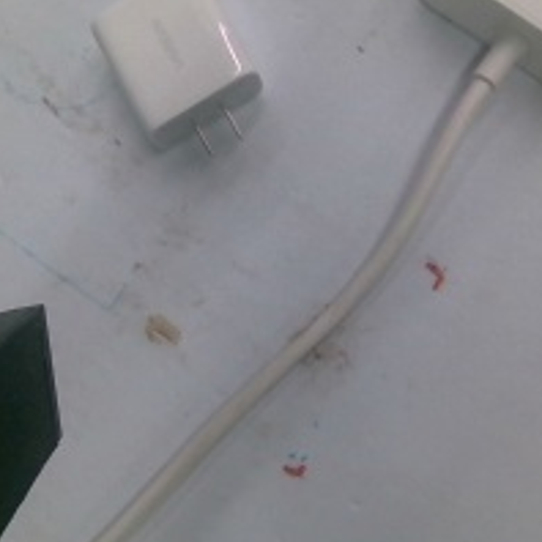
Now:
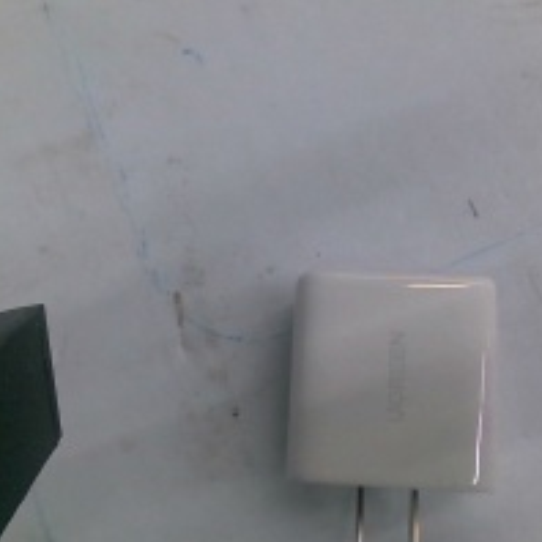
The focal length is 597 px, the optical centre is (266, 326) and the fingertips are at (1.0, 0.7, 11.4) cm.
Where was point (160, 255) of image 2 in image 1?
[21, 84]
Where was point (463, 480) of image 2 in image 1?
[233, 71]
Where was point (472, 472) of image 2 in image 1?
[235, 64]
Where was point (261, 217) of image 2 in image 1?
[63, 22]
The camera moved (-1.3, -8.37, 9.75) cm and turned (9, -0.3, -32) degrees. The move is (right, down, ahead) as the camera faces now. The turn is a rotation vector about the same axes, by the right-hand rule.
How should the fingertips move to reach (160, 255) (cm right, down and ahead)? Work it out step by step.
In image 1: (21, 84)
Lens distortion: small
With the camera's turn undone = (21, 84) rotated by (-9, 0.3, 32) degrees = (170, 99)
Parallax in y = 99 - 255 = -156 px
Pixels from centre = 99 - 326 = -227 px
Depth = (focal length × move down - pixels from centre × move ahead) / parallax = (597 × (-8.37) - (-227) × 9.75) / (-156) = (-4996.89 - (-2213.25)) / (-156) = -2783.64 / (-156) = 17.8 cm
Right of the camera = (x - centre x) × depth / focal length = (160 - 266) × 17.8 / 597 = -3.2 cm
Down from the camera = (y - centre y) × depth / focal length = (255 - 326) × 17.8 / 597 = -2.1 cm
Offset = (right, down, depth) - fingertips = (-3.2, -2.1, 17.8) - (1.0, 0.7, 11.4) = (-4.2, -2.8, 6.4) cm
Would the fingertips close on that exact spot? no
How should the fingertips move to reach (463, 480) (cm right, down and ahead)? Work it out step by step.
In image 1: (233, 71)
Lens distortion: small
With the camera's turn undone = (233, 71) rotated by (-9, 0.3, 32) degrees = (346, 192)
Parallax in y = 192 - 480 = -288 px
Pixels from centre = 192 - 326 = -134 px
Depth = (focal length × move down - pixels from centre × move ahead) / parallax = (597 × (-8.37) - (-134) × 9.75) / (-288) = (-4996.89 - (-1306.5)) / (-288) = -3690.39 / (-288) = 12.8 cm
Right of the camera = (x - centre x) × depth / focal length = (463 - 266) × 12.8 / 597 = 4.2 cm
Down from the camera = (y - centre y) × depth / focal length = (480 - 326) × 12.8 / 597 = 3.3 cm
Offset = (right, down, depth) - fingertips = (4.2, 3.3, 12.8) - (1.0, 0.7, 11.4) = (3.2, 2.6, 1.4) cm
Would the fingertips close on that exact spot? no
